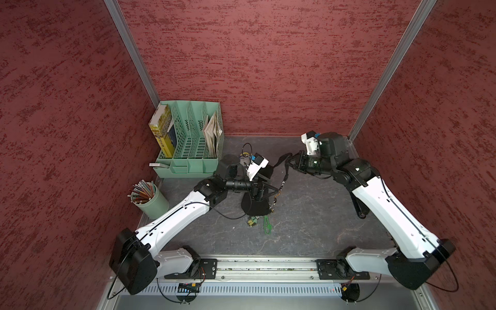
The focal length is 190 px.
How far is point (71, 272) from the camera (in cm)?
58.1
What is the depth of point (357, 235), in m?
0.859
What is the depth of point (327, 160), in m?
0.553
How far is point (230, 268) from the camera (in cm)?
77.0
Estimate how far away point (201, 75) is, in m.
0.941
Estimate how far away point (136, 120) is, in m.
0.890
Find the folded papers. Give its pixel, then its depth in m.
(212, 131), 0.939 m
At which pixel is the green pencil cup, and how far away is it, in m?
(146, 195), 0.839 m
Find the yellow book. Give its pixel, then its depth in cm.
(160, 122), 93.4 cm
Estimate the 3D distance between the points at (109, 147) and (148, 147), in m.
0.259
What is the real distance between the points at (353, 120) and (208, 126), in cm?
88.3
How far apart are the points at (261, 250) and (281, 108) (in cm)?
75.7
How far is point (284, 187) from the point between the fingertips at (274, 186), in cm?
5.9
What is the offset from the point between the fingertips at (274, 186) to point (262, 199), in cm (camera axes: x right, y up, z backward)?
-4.8, -3.3, 6.5
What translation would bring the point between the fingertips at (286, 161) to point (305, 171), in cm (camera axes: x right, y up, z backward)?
4.9, -2.8, 8.6
